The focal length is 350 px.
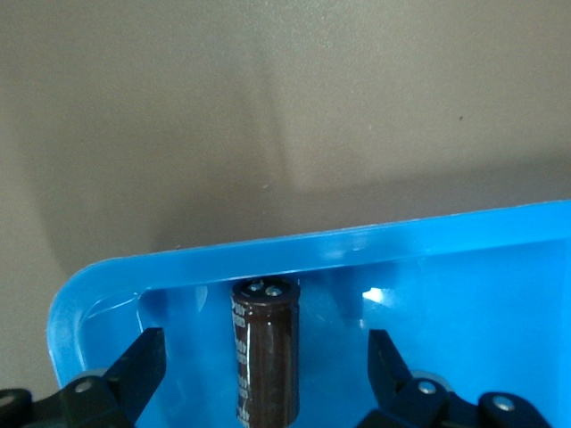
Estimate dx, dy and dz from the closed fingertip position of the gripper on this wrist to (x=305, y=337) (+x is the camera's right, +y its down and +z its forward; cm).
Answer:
(1.9, -0.4, 0.5)

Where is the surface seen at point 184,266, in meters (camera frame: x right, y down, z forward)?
(-0.040, 0.018, 0.132)

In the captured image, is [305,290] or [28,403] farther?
[305,290]

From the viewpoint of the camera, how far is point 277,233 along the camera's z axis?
0.526 feet

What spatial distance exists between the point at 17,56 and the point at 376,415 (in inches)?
7.50

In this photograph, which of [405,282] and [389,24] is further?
[405,282]

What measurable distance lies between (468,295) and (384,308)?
0.132ft

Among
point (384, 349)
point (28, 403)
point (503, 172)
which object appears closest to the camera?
point (28, 403)

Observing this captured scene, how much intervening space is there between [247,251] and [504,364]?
14.3 cm

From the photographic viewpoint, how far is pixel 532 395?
0.572 feet

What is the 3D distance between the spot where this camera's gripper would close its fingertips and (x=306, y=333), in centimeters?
2.0

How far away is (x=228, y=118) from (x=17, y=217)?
11.0 cm

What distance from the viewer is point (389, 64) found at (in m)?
0.145

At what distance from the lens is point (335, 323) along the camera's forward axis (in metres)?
0.167

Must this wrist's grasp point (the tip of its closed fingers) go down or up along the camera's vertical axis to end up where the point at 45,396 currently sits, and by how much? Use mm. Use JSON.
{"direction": "down", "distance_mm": 32}

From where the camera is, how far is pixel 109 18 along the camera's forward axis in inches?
5.60

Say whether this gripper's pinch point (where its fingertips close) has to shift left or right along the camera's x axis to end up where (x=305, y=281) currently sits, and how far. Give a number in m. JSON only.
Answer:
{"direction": "right", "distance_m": 0.018}

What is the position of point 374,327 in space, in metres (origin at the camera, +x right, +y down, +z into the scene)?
(0.042, 0.053, 0.168)

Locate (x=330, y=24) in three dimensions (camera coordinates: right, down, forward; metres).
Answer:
(0.017, -0.080, 0.142)

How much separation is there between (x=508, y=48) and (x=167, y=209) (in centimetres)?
16.3

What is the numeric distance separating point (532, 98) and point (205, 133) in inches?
5.57

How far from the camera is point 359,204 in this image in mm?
157

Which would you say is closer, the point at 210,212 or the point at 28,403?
the point at 28,403

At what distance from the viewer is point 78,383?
104 mm

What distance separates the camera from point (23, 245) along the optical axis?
163 mm

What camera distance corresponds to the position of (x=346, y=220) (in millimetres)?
159

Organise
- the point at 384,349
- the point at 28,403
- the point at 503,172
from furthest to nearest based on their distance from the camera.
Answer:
1. the point at 503,172
2. the point at 384,349
3. the point at 28,403
